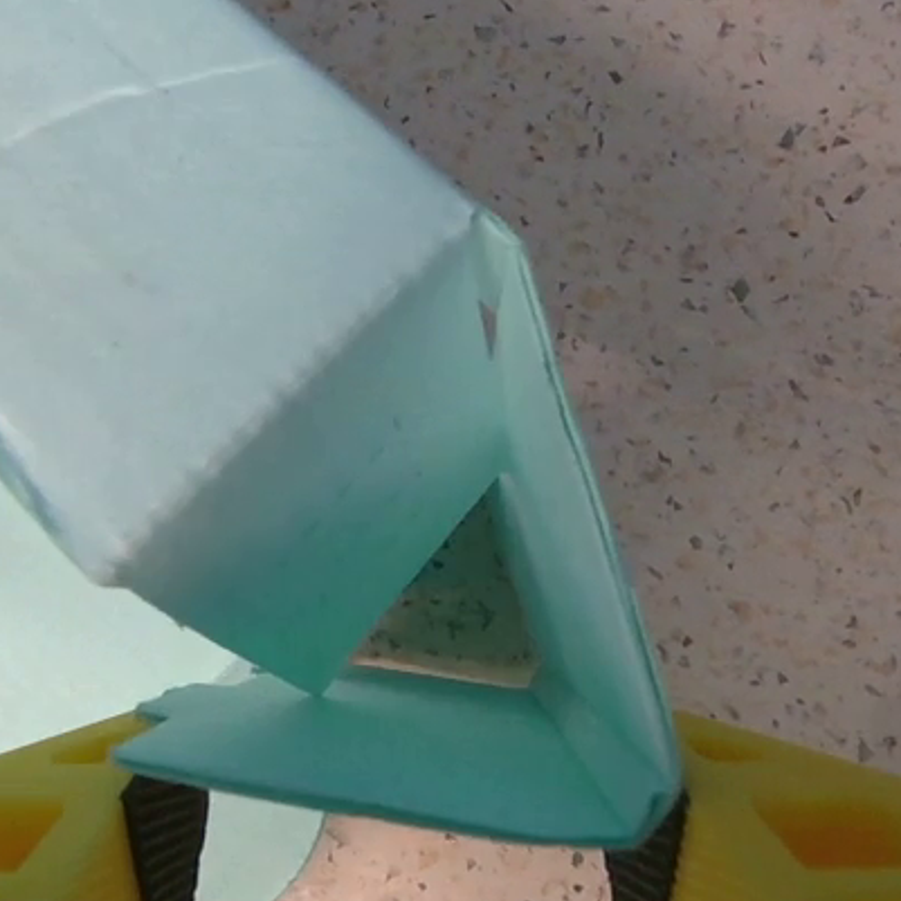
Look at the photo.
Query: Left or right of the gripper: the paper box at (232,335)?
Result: Left.
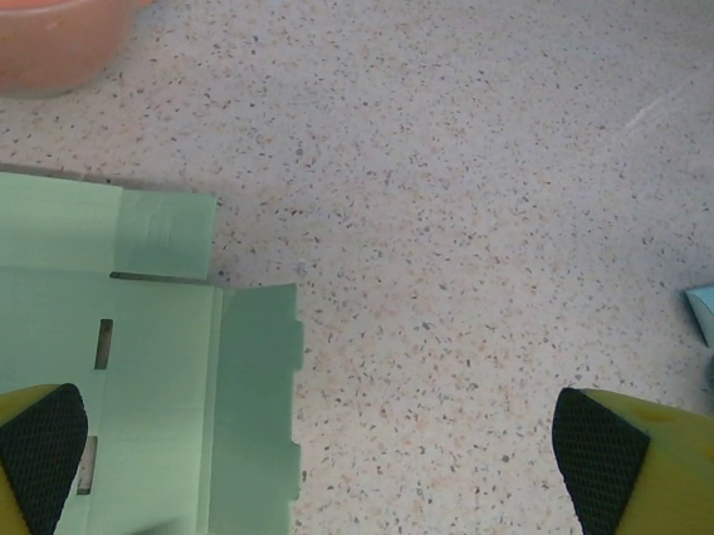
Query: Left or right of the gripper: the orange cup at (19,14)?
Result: Left.
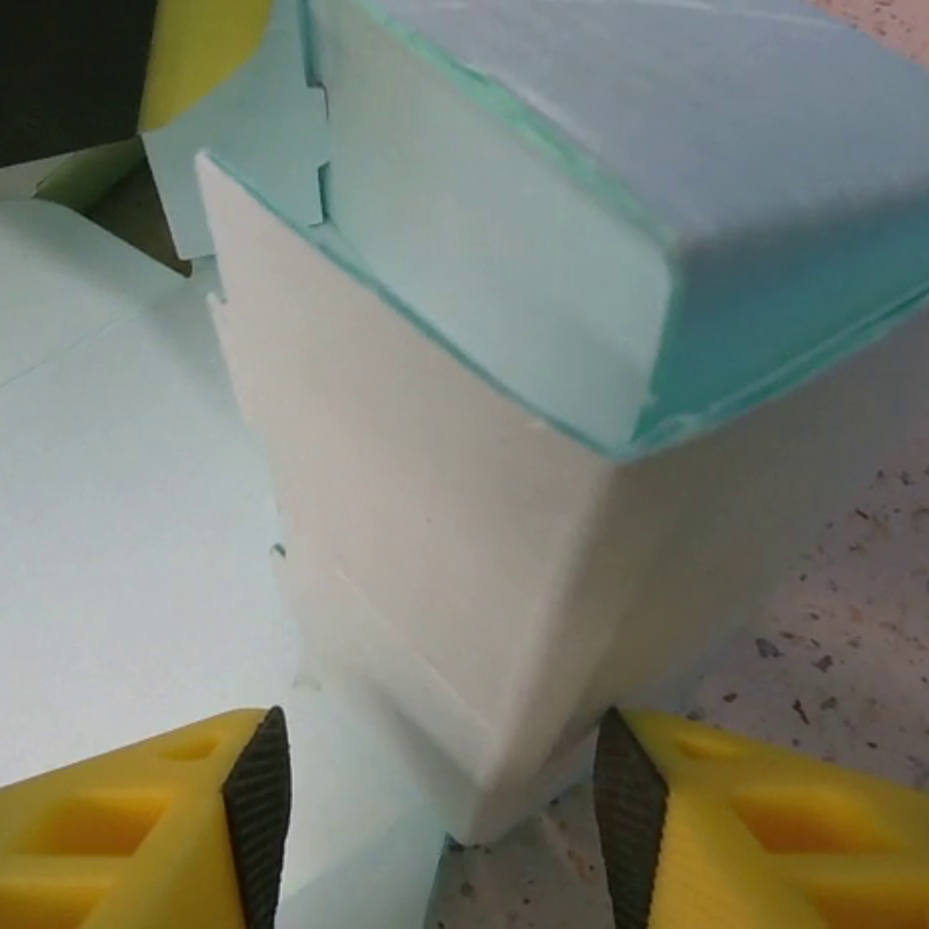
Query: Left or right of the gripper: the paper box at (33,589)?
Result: Left.
